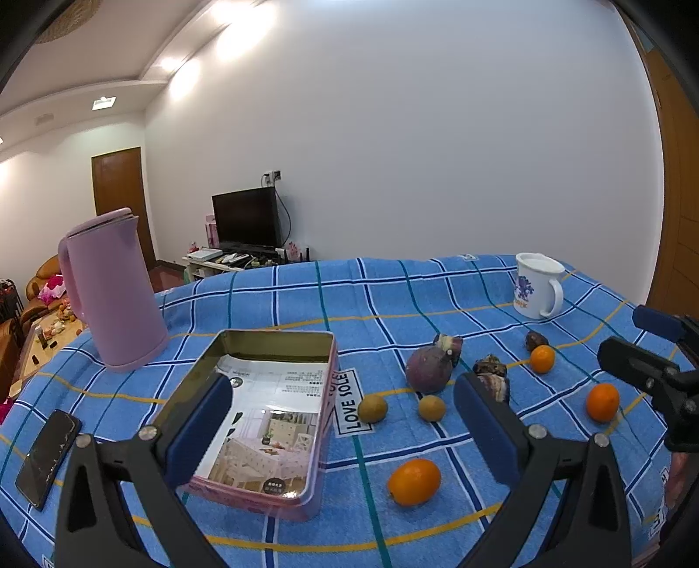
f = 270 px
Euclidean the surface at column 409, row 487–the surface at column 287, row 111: 2.004 m
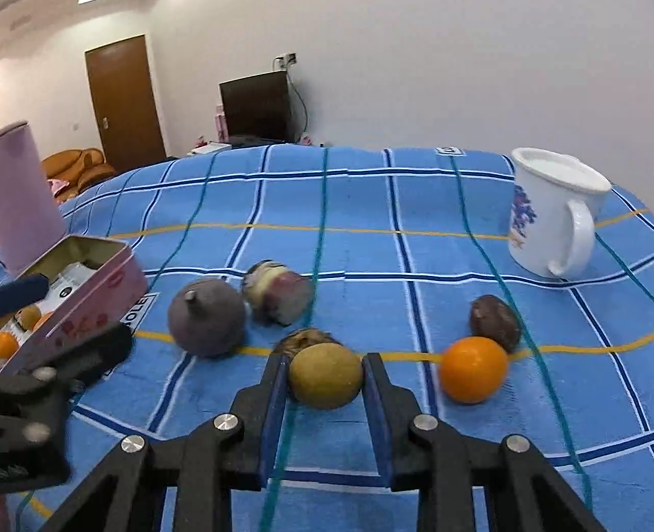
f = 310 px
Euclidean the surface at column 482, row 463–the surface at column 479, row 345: 0.095 m
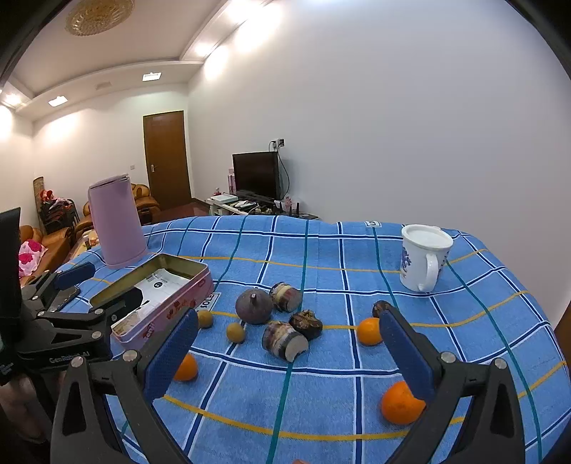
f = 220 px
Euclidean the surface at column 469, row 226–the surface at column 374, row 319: 1.109 m
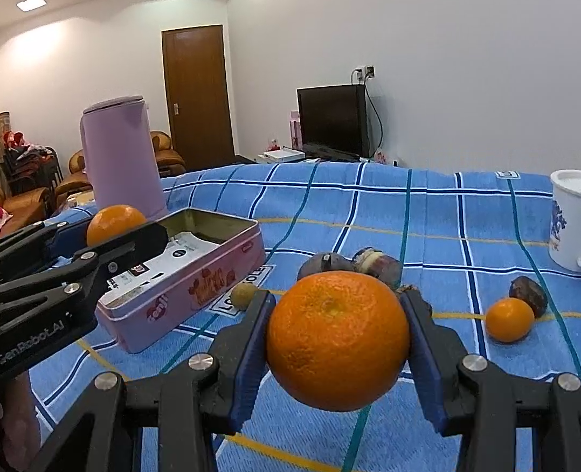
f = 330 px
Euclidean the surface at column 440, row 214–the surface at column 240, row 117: 4.139 m
